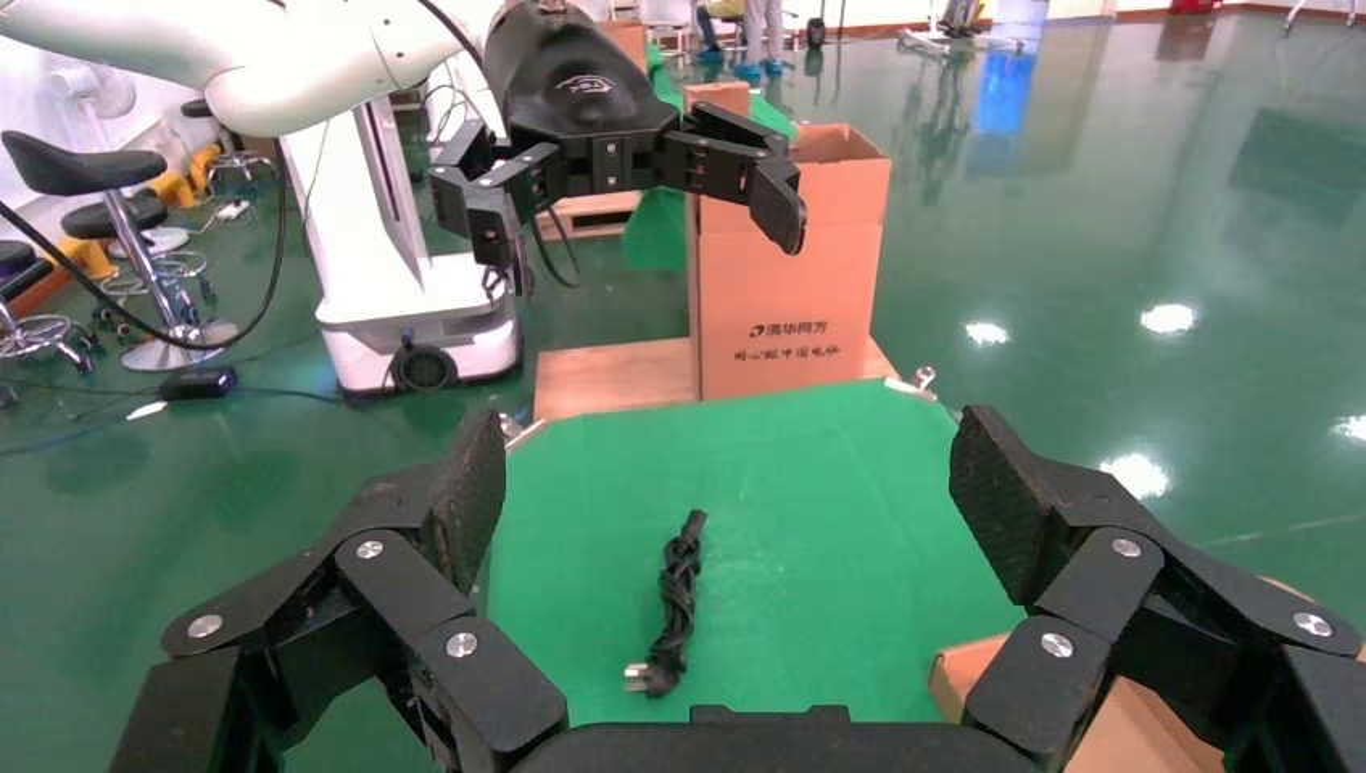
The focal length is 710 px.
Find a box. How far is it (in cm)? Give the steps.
Location: (785, 305)
Opposite edges: (689, 263), (876, 258)
Size in pixels = √((876 − 689)² + (263 − 258)²) = 187 px
True size ≈ 35.5 cm
Depth = focal length × true size / size in pixels = 710 × 35.5 / 187 = 134.8 cm
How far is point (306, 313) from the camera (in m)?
2.316
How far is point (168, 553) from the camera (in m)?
1.488
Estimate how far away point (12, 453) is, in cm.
177.1
